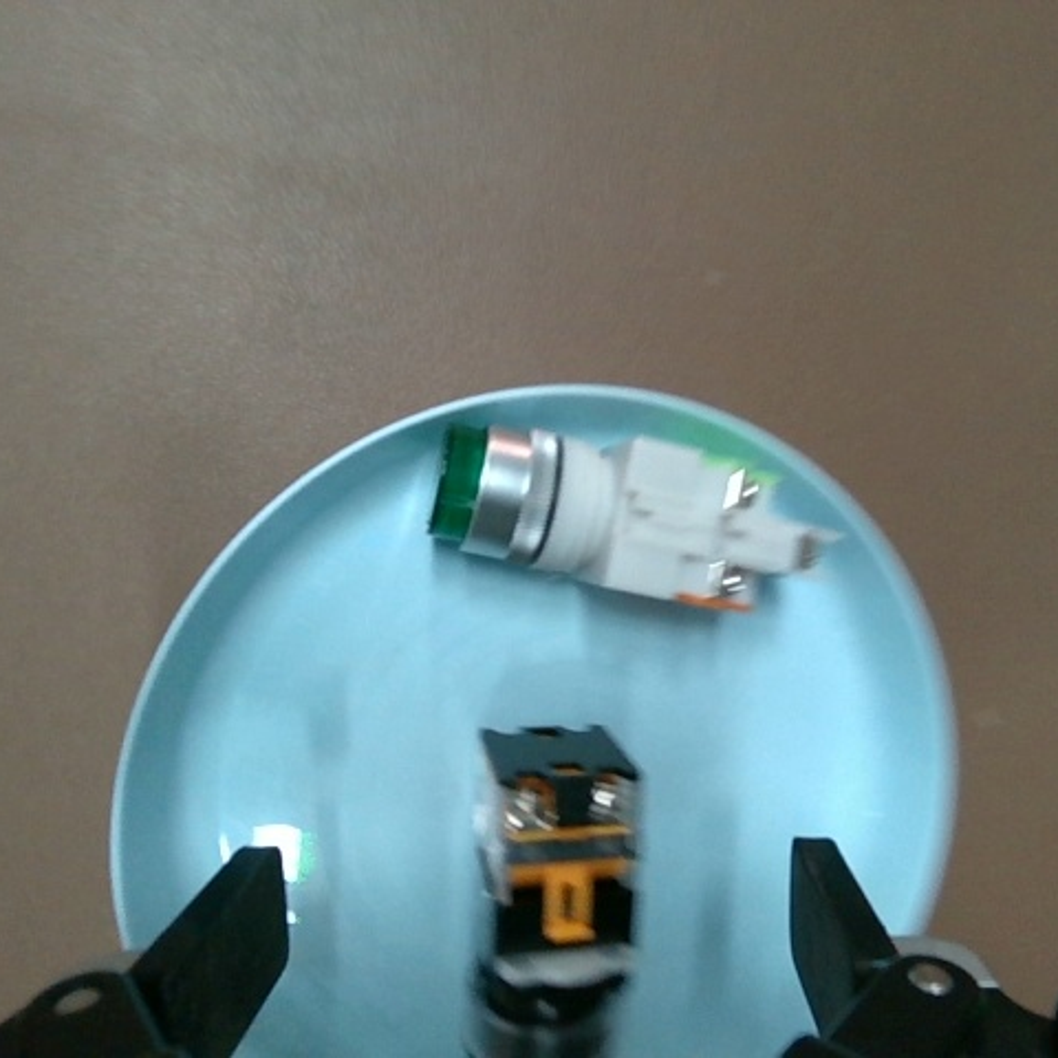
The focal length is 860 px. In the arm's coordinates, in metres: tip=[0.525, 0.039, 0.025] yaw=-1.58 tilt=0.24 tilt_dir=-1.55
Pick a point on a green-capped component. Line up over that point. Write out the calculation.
Green-capped component: pixel (466, 441)
Going straight down, the gripper lands at: (544, 861)
Error right in the image ≈ -0.011 m
Error up in the image ≈ 0.081 m
Image right, in the arm's axes = (cos(yaw), sin(yaw)) = (cos(-1.58), sin(-1.58)) = (-0.009, -1.000)
Image up, in the arm's axes = (-sin(yaw), cos(yaw)) = (1.000, -0.009)
Move = error right × image right + error up × image up = -0.011 × (-0.009, -1.000) + 0.081 × (1.000, -0.009) = (0.081, 0.010) m
Goal = tip + move = (0.525, 0.039) + (0.081, 0.010) = (0.606, 0.049) m
Length of the move = √(0.081² + 0.010²) = 0.082 m
Already lined up (within 0.02 m)? 0.082 ≥ 0.02, so no
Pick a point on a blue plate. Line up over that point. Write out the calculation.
Blue plate: pixel (333, 666)
Going straight down, the gripper lands at: (544, 861)
Error right in the image ≈ -0.039 m
Error up in the image ≈ 0.034 m
Image right, in the arm's axes = (cos(yaw), sin(yaw)) = (cos(-1.58), sin(-1.58)) = (-0.009, -1.000)
Image up, in the arm's axes = (-sin(yaw), cos(yaw)) = (1.000, -0.009)
Move = error right × image right + error up × image up = -0.039 × (-0.009, -1.000) + 0.034 × (1.000, -0.009) = (0.034, 0.039) m
Goal = tip + move = (0.525, 0.039) + (0.034, 0.039) = (0.559, 0.078) m
Length of the move = √(0.034² + 0.039²) = 0.052 m
Already lined up (within 0.02 m)? 0.052 ≥ 0.02, so no
